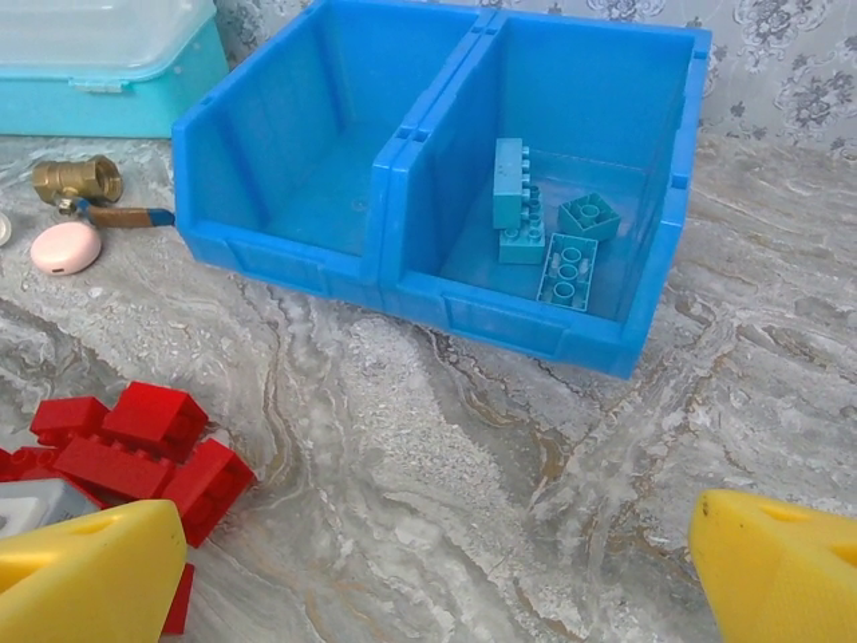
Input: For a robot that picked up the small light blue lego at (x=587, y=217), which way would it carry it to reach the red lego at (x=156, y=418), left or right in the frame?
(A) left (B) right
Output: A
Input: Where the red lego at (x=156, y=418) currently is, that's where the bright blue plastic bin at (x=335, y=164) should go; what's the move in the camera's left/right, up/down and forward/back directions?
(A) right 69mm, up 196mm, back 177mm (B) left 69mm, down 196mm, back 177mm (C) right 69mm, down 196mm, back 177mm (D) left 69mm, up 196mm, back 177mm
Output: B
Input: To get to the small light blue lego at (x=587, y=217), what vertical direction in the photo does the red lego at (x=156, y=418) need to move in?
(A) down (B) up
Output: B
